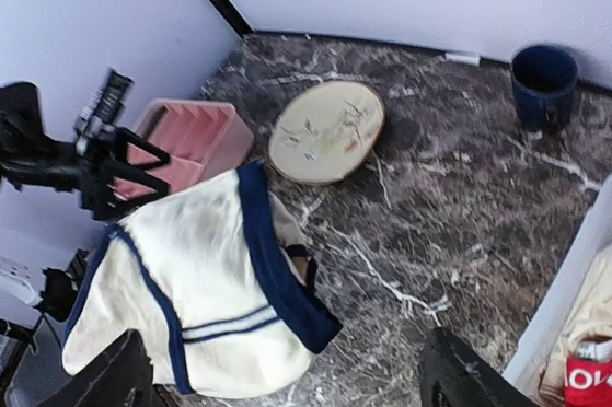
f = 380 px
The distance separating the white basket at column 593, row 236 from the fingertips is 32 centimetres.
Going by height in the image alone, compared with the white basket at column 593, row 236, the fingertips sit lower.
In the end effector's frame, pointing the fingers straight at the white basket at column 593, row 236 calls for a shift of 27 centimetres right and 7 centimetres down.
